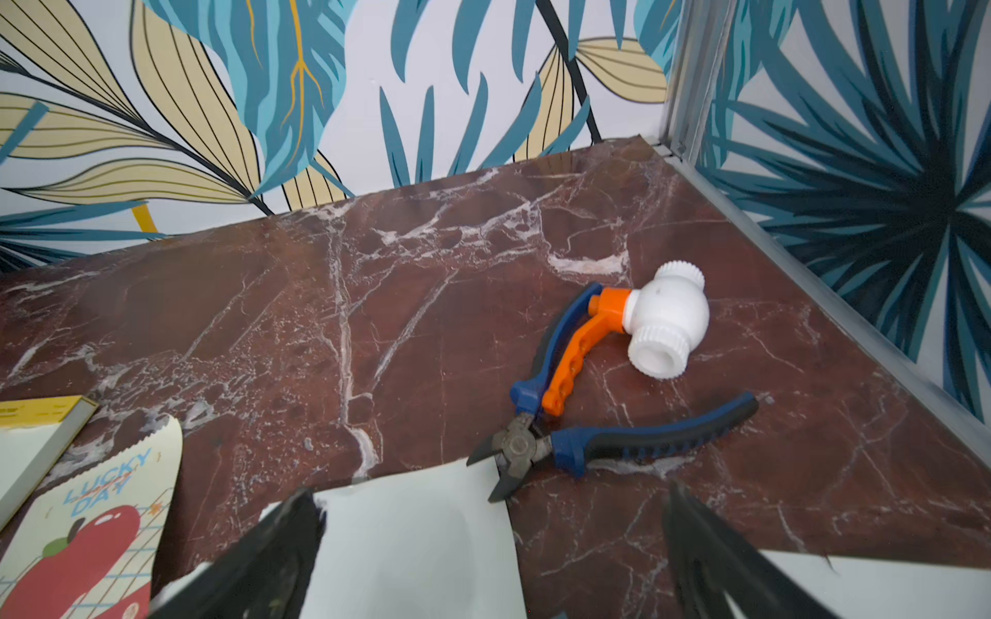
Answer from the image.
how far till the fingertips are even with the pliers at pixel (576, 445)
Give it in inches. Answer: Approx. 2.5 in.
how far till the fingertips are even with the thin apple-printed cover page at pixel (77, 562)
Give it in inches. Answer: Approx. 1.8 in.
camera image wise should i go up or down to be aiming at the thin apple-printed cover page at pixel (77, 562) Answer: Down.
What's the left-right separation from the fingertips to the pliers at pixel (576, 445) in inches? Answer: 1.7 in right.
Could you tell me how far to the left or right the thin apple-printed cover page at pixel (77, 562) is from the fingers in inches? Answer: 8.7 in left.
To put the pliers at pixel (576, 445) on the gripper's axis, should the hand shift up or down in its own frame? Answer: Down.
